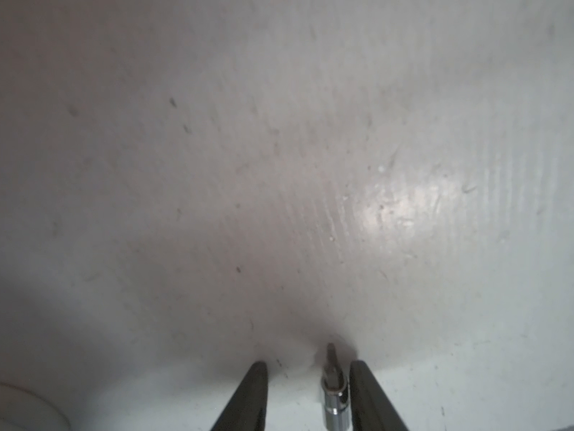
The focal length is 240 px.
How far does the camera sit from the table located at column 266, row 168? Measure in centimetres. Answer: 6.4 centimetres
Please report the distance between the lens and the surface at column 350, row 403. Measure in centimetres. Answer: 8.4 centimetres
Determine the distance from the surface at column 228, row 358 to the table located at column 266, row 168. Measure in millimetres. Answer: 66 millimetres
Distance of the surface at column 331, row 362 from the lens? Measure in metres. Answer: 0.087 metres
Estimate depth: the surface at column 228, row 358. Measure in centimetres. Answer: 8.6 centimetres
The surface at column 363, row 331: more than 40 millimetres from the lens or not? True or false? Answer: True
